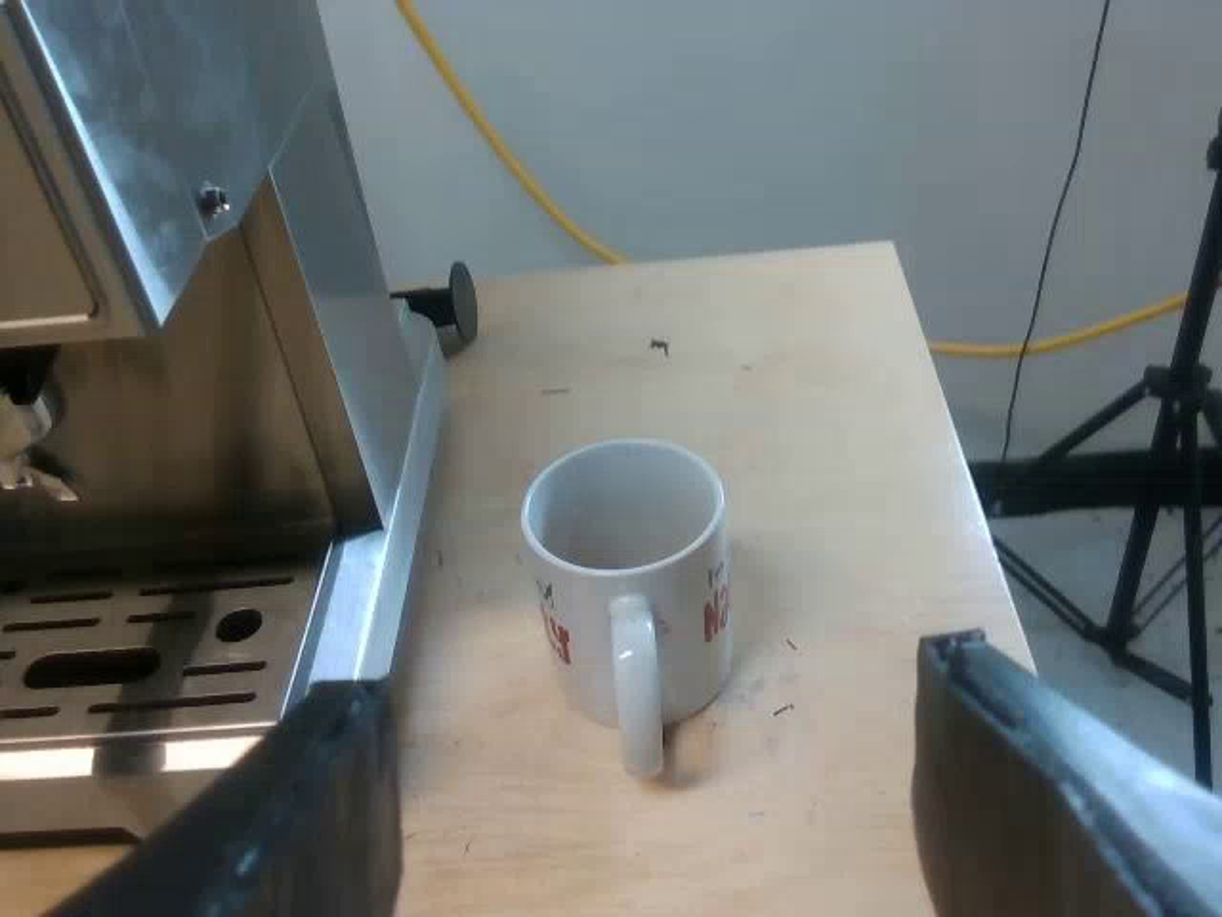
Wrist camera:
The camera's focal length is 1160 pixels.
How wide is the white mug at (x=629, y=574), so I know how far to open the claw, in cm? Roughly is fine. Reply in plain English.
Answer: A grasp on the white mug at (x=629, y=574) requires a jaw opening of about 8 cm.
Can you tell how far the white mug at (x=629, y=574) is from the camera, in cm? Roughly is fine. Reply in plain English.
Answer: The distance from the camera to the white mug at (x=629, y=574) is 43 cm.
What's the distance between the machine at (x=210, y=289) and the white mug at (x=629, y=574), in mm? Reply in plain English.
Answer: distance from the machine at (x=210, y=289) to the white mug at (x=629, y=574) is roughly 195 mm
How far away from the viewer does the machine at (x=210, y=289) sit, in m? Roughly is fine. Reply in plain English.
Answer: The machine at (x=210, y=289) has a depth from the camera of 0.45 m.
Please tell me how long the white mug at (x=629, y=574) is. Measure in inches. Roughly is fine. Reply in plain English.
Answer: At full length, the white mug at (x=629, y=574) measures close to 5 in.
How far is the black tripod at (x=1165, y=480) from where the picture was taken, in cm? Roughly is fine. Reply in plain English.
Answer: The depth of the black tripod at (x=1165, y=480) is 127 cm.
